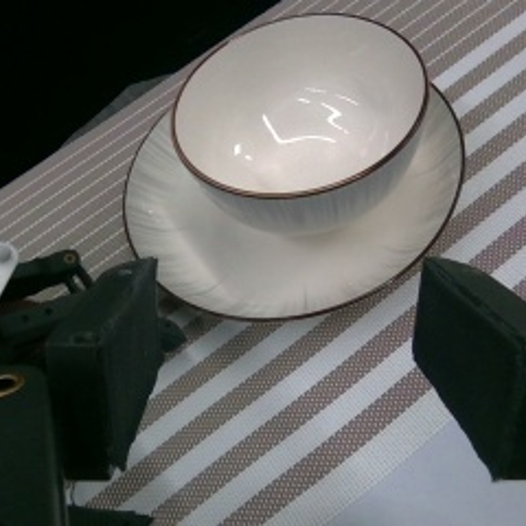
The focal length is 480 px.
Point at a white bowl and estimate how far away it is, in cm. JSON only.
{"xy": [299, 106], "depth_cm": 25.0}
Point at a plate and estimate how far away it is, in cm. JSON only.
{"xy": [244, 272], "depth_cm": 25.4}
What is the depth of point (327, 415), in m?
0.21
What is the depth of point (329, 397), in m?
0.22
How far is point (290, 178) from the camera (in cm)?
24.6
